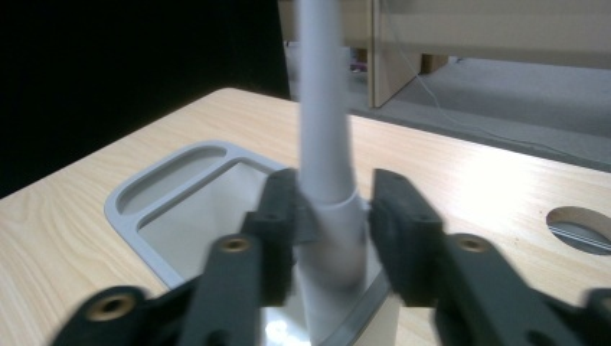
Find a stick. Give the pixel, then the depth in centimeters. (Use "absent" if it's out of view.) column 324, row 130, 8.2 cm
